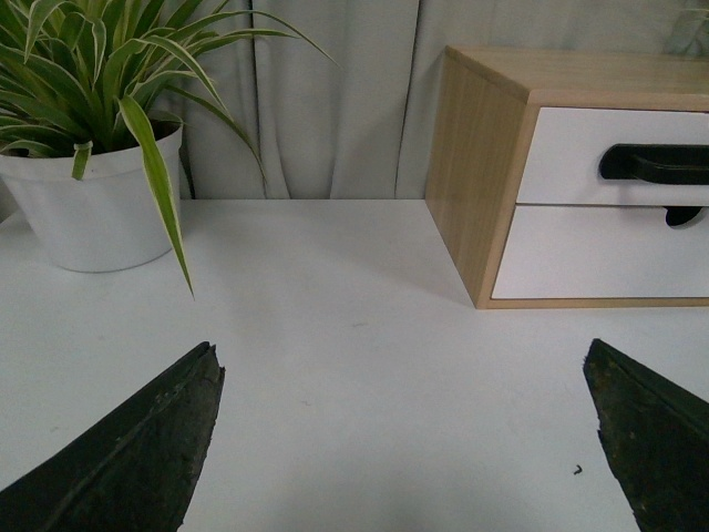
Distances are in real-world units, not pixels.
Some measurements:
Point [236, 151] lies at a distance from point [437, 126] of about 0.268 m.
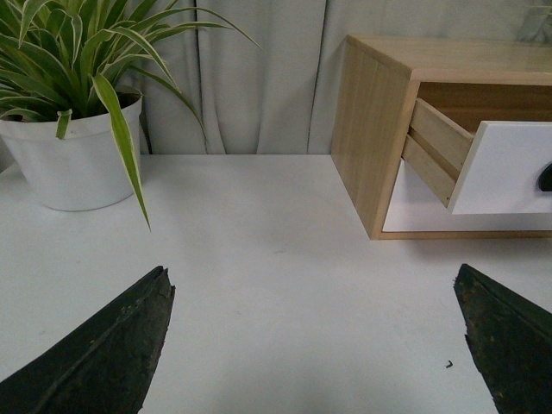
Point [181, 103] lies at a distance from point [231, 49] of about 0.124 m.
